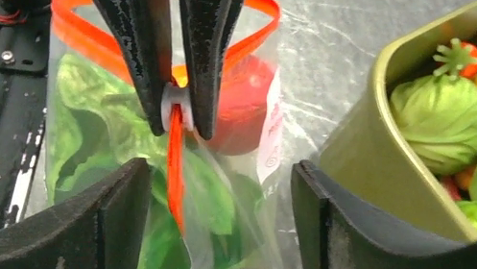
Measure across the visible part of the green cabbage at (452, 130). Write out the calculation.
Real size ≈ 9.0 cm
Opposite edges: (418, 79), (473, 161)
Size in the image = sqrt((473 - 418)^2 + (161 - 79)^2) = 99 px
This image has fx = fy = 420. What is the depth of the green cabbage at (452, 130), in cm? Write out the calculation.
Depth = focal length * real size / size in the image = 420 * 9.0 / 99 = 38.2 cm
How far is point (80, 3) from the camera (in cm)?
17.6
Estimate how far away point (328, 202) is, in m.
0.100
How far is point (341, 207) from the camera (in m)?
0.095
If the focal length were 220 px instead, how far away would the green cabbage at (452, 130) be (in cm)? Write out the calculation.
Depth = focal length * real size / size in the image = 220 * 9.0 / 99 = 20.0 cm
